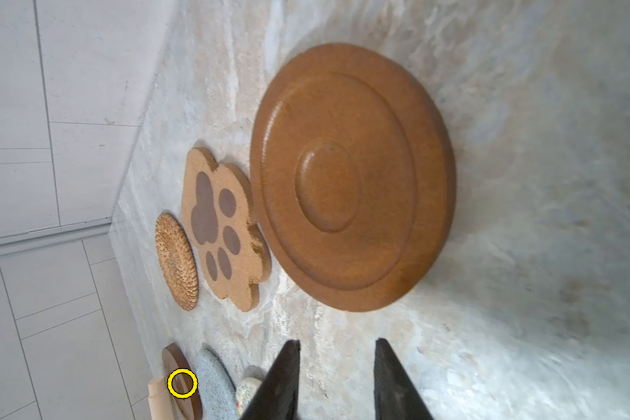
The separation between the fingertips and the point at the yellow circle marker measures 15 inches.
